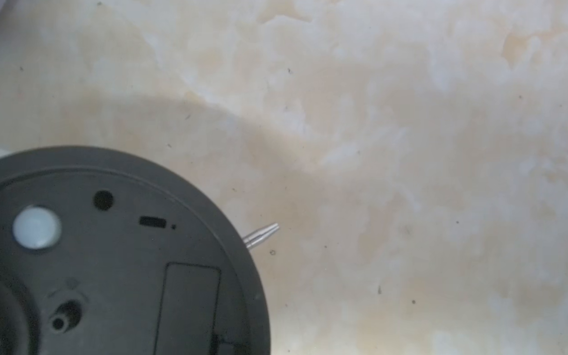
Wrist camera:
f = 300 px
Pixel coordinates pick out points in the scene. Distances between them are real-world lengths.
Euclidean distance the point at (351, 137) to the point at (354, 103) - 2 cm
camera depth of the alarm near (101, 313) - 8 cm
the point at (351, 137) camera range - 17 cm
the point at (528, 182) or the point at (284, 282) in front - The point at (284, 282)
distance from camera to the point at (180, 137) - 15 cm
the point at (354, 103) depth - 17 cm
